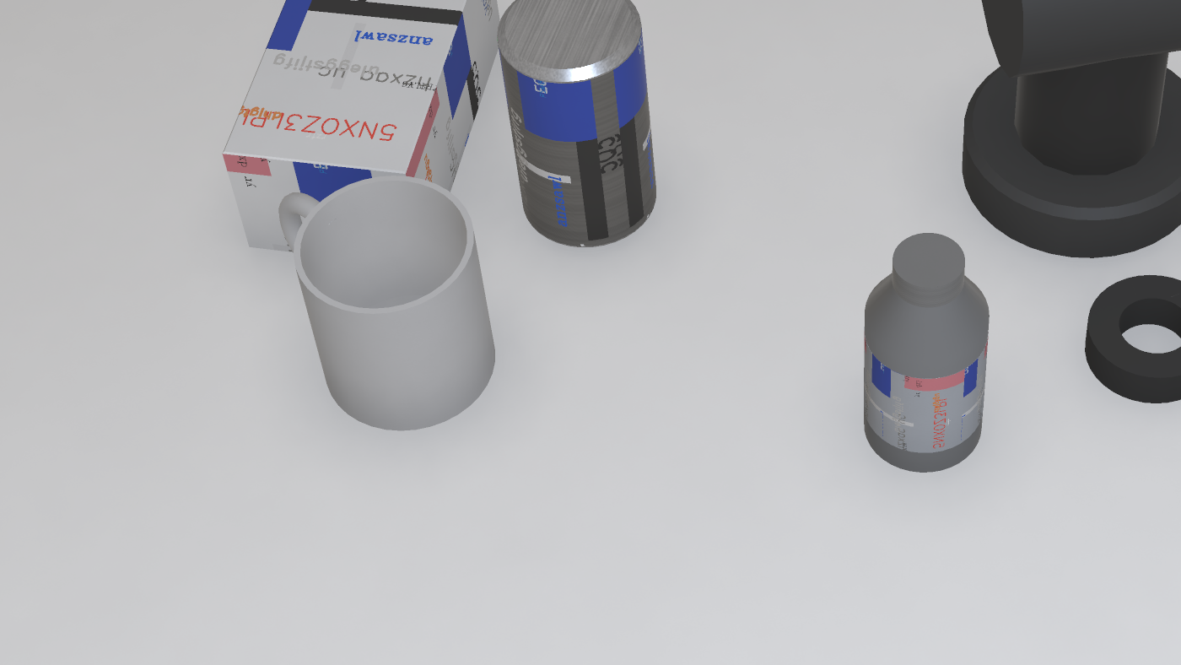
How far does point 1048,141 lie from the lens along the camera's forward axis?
1162mm

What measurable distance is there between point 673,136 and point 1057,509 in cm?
28.7

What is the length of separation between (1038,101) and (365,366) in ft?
1.09

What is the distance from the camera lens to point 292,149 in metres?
1.17

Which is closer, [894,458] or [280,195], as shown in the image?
[894,458]

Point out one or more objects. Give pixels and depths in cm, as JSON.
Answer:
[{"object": "mug", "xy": [390, 267], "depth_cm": 118.1}]

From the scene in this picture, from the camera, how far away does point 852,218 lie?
1.21 m

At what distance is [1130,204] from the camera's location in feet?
3.80

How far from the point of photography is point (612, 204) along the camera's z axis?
118.8 centimetres

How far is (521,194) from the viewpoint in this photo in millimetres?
1215

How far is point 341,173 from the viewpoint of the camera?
1170 millimetres

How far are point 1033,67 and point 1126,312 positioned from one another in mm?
127

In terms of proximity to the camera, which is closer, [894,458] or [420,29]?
[894,458]

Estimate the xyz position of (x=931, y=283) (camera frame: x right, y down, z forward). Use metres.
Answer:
(0.141, -0.020, 1.033)

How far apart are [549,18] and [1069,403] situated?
0.29 m

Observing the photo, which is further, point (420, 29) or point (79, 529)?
point (420, 29)

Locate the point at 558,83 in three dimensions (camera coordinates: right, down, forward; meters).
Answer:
(-0.014, -0.112, 1.120)

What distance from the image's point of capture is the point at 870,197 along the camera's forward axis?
3.998ft
